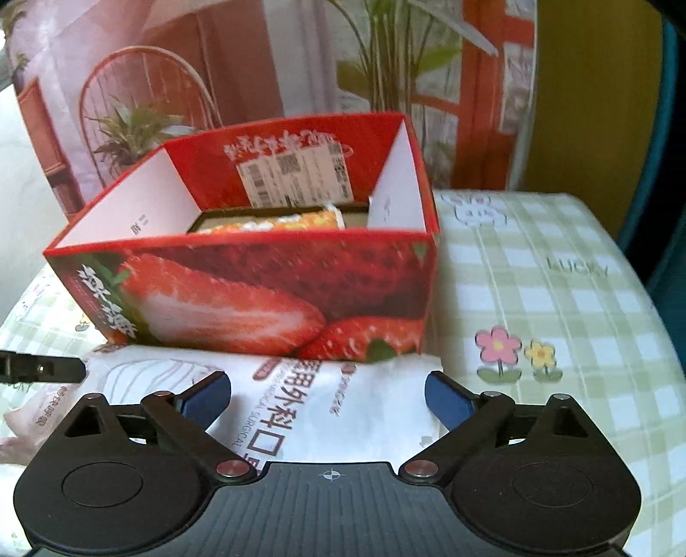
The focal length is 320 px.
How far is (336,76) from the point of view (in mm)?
409

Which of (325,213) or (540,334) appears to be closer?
(540,334)

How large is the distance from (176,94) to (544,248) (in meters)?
0.616

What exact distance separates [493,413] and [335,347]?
14.2cm

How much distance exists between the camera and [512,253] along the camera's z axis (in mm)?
312

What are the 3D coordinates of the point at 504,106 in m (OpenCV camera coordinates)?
(0.260, -0.284, 0.353)

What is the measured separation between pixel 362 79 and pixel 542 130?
11.78 inches

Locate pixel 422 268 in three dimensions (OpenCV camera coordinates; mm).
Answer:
(46, -15, 150)

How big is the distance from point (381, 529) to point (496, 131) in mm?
524

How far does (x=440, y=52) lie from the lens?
339 millimetres

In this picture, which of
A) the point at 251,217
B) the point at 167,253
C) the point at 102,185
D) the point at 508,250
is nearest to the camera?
the point at 167,253

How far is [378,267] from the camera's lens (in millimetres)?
155

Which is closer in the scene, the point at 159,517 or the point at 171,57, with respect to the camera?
the point at 159,517

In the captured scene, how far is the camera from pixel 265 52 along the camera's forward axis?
378mm

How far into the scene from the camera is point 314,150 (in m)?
0.333

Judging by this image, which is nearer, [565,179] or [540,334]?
[540,334]

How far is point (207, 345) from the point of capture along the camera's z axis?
0.241 metres

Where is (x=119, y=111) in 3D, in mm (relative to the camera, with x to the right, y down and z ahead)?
(-424, -384, 465)

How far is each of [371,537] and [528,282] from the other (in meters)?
0.315

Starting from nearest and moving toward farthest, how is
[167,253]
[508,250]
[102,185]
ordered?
[167,253] < [508,250] < [102,185]

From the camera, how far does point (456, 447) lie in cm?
6.3

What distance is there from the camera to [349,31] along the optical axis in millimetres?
346

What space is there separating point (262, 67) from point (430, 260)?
455 mm
